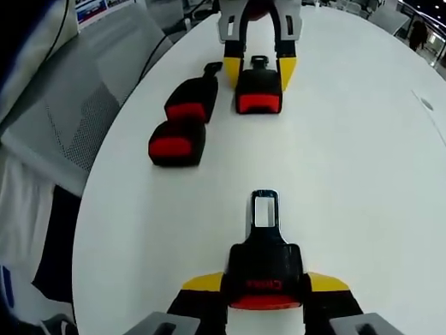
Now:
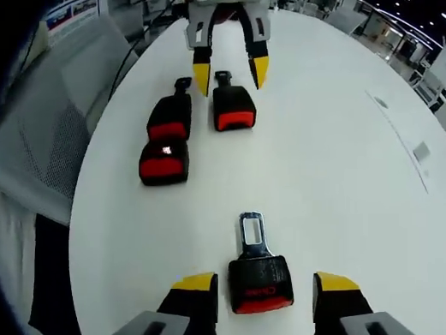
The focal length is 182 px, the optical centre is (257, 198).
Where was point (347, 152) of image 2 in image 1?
[387, 150]
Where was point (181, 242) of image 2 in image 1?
[181, 227]
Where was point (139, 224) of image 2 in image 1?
[144, 203]
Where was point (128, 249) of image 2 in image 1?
[131, 227]
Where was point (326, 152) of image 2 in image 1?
[362, 147]
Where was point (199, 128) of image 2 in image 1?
[222, 110]
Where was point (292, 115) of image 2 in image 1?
[327, 103]
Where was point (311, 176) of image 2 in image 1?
[341, 171]
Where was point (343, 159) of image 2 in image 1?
[381, 157]
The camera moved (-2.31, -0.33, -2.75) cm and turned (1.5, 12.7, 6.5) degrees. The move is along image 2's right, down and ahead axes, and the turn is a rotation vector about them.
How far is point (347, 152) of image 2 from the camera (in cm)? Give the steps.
Same point in image 1: (387, 150)
Lens distortion: too large to triangulate
Estimated depth ≈ 25.5 cm
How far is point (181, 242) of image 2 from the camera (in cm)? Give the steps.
Same point in image 1: (181, 227)
Lens distortion: too large to triangulate
Estimated depth ≈ 16.2 cm
